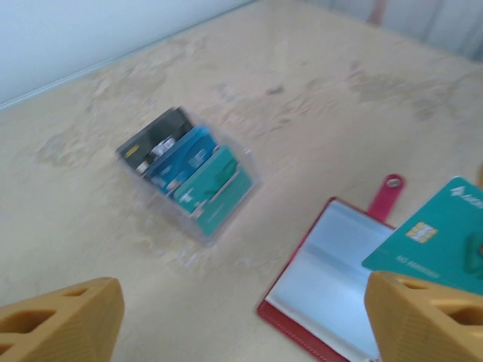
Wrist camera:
Is the gripper situated to the left of the red card holder seen at <386, 197>? Answer in JSON. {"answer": true}
Destination is the teal card seen at <447, 222>. Moving the red card holder seen at <386, 197> there: closer to the camera or farther from the camera? Answer in JSON. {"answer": "closer"}
To line up with the teal card seen at <447, 222>, should the gripper head left or head right? Answer in JSON. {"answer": "right"}
